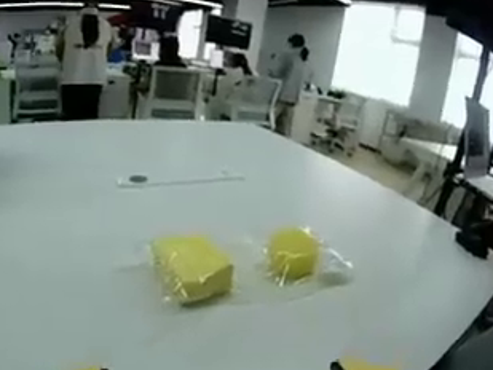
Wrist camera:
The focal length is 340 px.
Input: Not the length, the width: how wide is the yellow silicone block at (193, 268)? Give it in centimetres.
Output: Best guess: 8.3 centimetres.
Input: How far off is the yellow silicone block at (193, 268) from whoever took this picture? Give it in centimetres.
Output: That's 38.0 centimetres.
